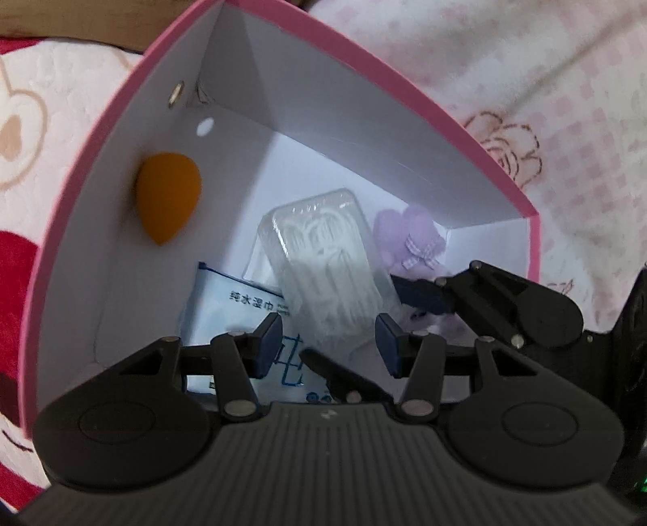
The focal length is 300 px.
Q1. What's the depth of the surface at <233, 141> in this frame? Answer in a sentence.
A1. Its depth is about 19.8 cm.

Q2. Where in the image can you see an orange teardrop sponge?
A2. <168, 198>

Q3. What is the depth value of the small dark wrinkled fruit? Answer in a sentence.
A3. This photo doesn't show any small dark wrinkled fruit.

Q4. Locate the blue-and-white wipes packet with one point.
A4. <227, 311>

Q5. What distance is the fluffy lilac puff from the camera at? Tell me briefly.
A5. Looks like 22.9 cm.

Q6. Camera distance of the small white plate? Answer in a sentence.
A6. This image doesn't seem to have a small white plate in it.

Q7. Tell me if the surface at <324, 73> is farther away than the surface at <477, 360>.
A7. yes

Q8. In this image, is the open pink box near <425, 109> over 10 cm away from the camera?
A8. yes

